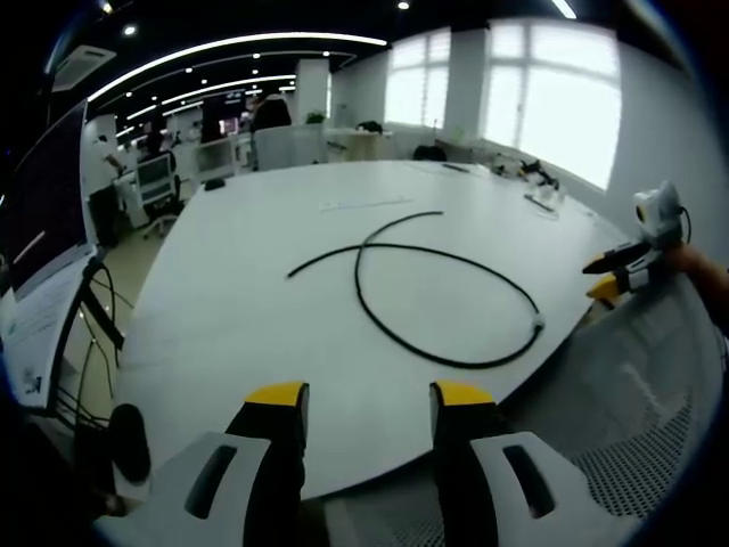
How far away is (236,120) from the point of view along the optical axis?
224.4 cm

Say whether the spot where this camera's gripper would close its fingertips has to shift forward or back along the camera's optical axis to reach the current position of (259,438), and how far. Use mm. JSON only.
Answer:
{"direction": "back", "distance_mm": 54}

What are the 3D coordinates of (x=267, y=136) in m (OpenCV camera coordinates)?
(-0.583, -0.805, 1.130)

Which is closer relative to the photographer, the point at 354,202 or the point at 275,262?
the point at 275,262

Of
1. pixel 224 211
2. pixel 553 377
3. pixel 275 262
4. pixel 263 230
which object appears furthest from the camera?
pixel 224 211

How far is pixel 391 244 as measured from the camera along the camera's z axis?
1.581 feet

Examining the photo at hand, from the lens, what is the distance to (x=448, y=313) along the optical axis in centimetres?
33.9

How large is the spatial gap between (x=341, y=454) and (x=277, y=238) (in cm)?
42.5

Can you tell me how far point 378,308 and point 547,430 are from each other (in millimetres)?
290

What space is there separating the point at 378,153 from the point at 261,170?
7.504ft

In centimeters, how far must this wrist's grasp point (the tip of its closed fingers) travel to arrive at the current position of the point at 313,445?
13.7

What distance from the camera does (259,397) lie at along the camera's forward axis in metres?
0.085

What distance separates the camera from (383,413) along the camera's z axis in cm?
22.0

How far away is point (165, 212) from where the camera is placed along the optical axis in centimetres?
202.5

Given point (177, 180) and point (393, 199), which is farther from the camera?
point (177, 180)

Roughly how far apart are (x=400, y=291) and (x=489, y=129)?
2.712 m

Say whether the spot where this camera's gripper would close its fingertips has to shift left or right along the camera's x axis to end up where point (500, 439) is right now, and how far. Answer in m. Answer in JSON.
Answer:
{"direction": "right", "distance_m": 0.039}

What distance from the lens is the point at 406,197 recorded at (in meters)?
0.731

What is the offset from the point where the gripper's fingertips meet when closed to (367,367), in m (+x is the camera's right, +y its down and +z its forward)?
(-0.005, 0.046, 0.149)

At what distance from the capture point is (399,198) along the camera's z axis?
71.4 cm

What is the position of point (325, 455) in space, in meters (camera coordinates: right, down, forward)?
(-0.041, 0.168, 0.179)

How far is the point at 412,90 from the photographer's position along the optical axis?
2832 millimetres

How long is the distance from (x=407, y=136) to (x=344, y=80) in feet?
14.572

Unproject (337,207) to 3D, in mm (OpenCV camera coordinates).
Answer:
(-83, -183, 626)

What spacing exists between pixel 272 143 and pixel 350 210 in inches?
37.67

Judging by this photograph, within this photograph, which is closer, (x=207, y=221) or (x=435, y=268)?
(x=435, y=268)

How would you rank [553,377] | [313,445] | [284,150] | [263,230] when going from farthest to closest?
[284,150]
[263,230]
[553,377]
[313,445]
